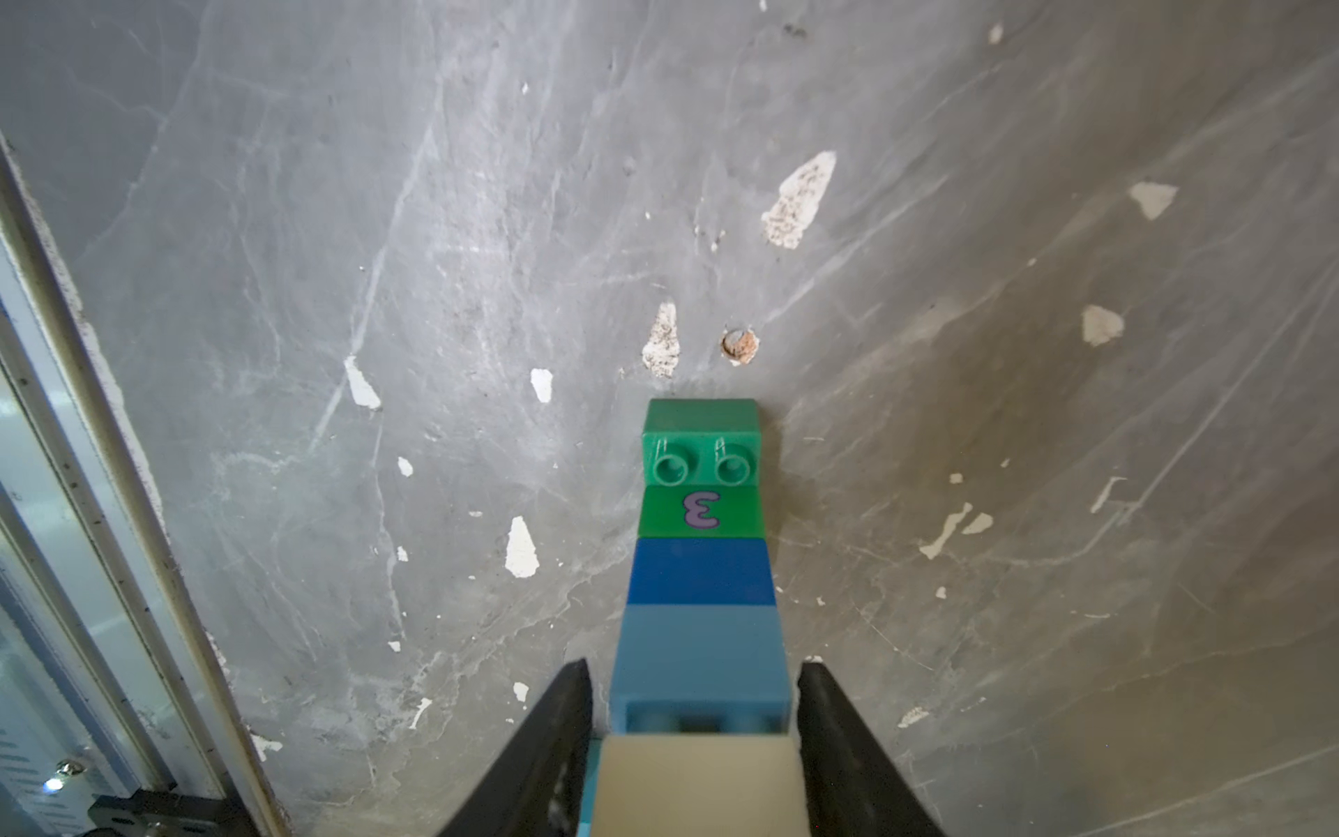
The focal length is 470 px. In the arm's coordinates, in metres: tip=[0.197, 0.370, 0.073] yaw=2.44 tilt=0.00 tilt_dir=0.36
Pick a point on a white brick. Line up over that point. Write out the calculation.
White brick: pixel (696, 783)
Spot straight below the gripper: (688, 489)
Error right in the picture ≈ 0.001 m
Error up in the picture ≈ 0.014 m, after correcting for the viewing angle (in raw pixels, the point is below the landing spot)
Picture right, in the arm's axes = (cos(yaw), sin(yaw)) = (cos(2.44), sin(2.44)) = (-0.764, 0.645)
Picture up, in the arm's axes = (-sin(yaw), cos(yaw)) = (-0.645, -0.764)
Move = error right × picture right + error up × picture up = 0.001 × (-0.764, 0.645) + 0.014 × (-0.645, -0.764) = (-0.010, -0.010) m
Target = tip + move = (0.197, 0.370) + (-0.010, -0.010) = (0.187, 0.360) m
Distance to move = √((-0.010)² + (-0.010)²) = 0.014 m
Already lined up (within 0.02 m)? 0.014 < 0.02, so yes
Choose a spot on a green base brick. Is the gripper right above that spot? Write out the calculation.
Green base brick: pixel (701, 441)
Spot straight below the gripper: (688, 489)
Error right in the picture ≈ 0.003 m
Error up in the picture ≈ 0.029 m
Picture right, in the arm's axes = (cos(yaw), sin(yaw)) = (cos(2.44), sin(2.44)) = (-0.764, 0.645)
Picture up, in the arm's axes = (-sin(yaw), cos(yaw)) = (-0.645, -0.764)
Move = error right × picture right + error up × picture up = 0.003 × (-0.764, 0.645) + 0.029 × (-0.645, -0.764) = (-0.021, -0.020) m
Target = tip + move = (0.197, 0.370) + (-0.021, -0.020) = (0.176, 0.350) m
Distance to move = √((-0.021)² + (-0.020)²) = 0.029 m
Lined up (within 0.02 m)? 0.029 ≥ 0.02, so no
